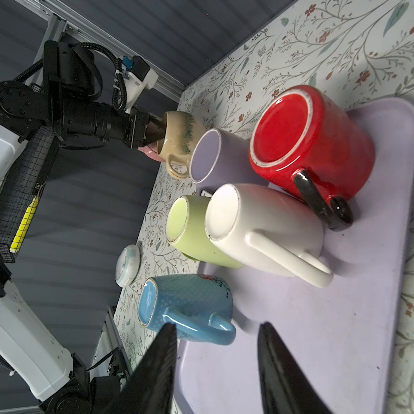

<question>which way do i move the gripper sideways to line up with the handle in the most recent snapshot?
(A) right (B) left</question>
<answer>(A)</answer>
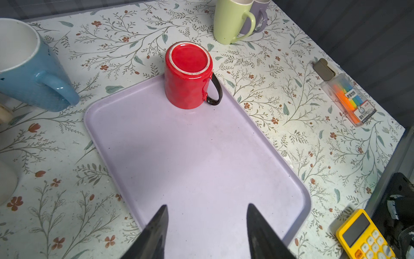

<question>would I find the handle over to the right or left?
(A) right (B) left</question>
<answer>(B)</answer>
